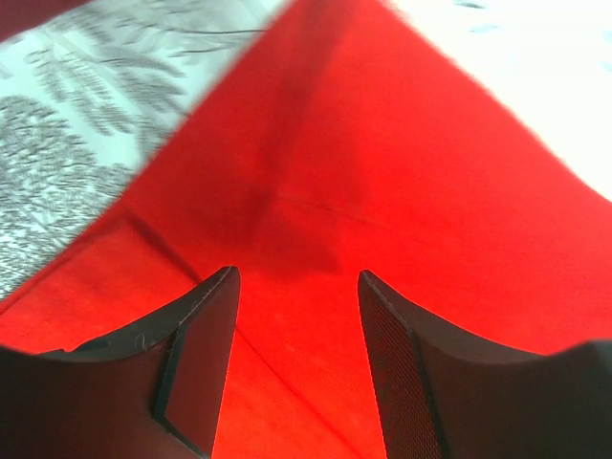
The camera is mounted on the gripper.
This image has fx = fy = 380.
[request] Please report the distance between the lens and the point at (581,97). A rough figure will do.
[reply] 15 cm
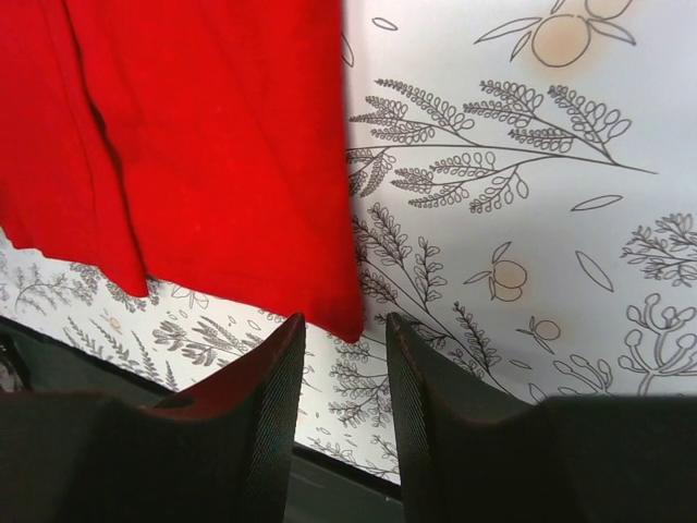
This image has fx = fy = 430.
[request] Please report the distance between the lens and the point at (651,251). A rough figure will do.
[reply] 10 cm
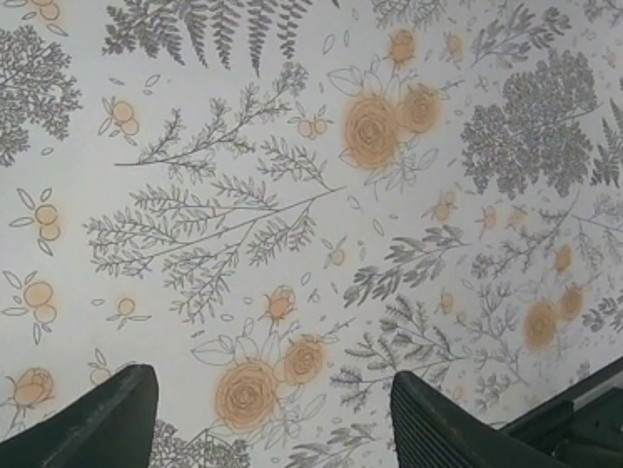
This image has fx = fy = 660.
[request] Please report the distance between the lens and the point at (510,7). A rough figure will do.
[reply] 47 cm
